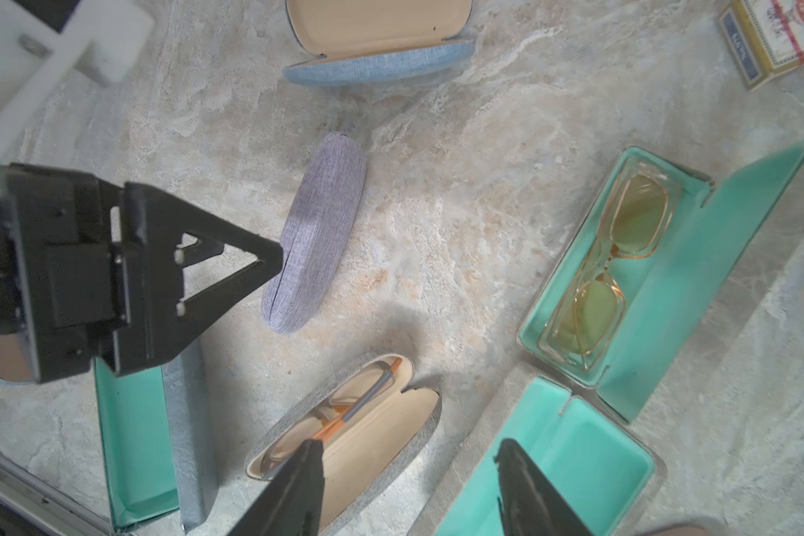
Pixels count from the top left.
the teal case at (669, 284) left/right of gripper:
Right
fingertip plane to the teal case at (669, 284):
0.118 metres
